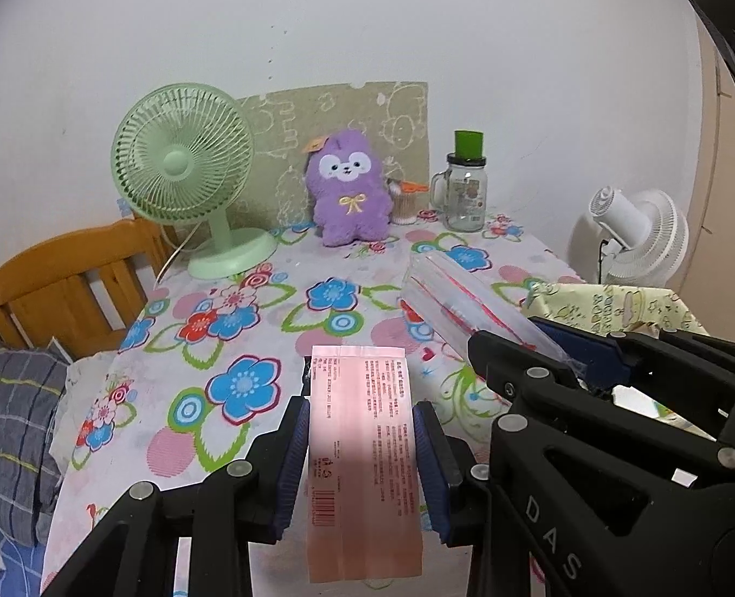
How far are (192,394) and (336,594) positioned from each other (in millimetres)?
246

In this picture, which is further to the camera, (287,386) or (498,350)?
(287,386)

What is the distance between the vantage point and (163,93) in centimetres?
31.8

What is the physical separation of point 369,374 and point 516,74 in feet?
2.462

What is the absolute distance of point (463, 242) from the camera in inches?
21.96

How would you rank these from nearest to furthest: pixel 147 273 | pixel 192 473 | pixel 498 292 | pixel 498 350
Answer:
pixel 498 350, pixel 192 473, pixel 498 292, pixel 147 273

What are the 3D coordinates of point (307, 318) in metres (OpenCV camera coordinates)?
(-0.075, 0.024, 0.408)

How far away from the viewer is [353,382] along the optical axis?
4.93 inches

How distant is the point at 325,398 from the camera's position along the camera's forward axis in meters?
0.120

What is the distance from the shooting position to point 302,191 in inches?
25.58

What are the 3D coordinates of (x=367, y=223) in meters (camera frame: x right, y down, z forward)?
(0.000, -0.128, 0.558)

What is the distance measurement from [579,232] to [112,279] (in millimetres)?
1223

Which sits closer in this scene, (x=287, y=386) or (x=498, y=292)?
(x=287, y=386)

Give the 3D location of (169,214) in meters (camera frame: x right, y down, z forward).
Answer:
(-0.287, -0.128, 0.416)

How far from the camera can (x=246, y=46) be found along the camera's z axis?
46.3 centimetres

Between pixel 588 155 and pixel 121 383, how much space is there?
106.5 cm

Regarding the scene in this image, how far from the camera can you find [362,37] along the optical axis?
0.490 m

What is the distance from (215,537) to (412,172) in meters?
0.700

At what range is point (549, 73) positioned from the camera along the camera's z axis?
552 millimetres

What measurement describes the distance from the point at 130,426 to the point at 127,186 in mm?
333

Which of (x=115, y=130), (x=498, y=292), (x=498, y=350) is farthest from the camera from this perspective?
(x=115, y=130)

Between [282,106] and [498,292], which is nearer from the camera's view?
[498,292]

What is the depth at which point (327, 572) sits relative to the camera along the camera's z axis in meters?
0.082
